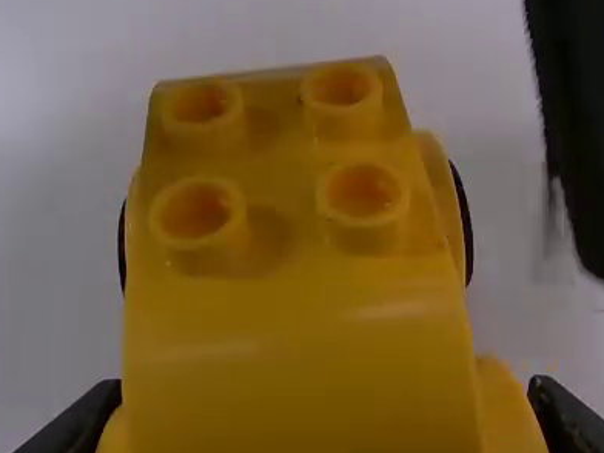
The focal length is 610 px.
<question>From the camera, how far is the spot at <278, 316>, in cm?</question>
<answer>6.0 cm</answer>
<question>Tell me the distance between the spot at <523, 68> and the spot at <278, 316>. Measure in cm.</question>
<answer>13.8 cm</answer>
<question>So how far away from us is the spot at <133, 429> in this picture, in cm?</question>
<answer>5.9 cm</answer>
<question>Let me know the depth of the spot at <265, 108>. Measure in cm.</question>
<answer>7.7 cm</answer>
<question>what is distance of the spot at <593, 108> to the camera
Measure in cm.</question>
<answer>8.6 cm</answer>
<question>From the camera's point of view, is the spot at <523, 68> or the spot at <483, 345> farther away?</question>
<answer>the spot at <523, 68></answer>
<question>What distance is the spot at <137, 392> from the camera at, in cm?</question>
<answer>5.9 cm</answer>
